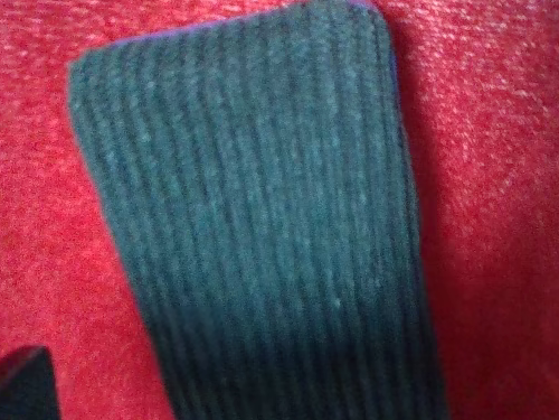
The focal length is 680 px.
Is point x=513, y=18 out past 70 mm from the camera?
yes
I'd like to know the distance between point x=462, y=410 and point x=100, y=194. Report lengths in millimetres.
102 mm or so.
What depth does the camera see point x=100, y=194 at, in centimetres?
It's about 11.8 cm away.
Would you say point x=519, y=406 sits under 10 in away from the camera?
yes
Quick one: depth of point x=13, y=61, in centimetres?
Somewhere near 13.6 cm.
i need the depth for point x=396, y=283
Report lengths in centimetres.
11.8 cm or so.
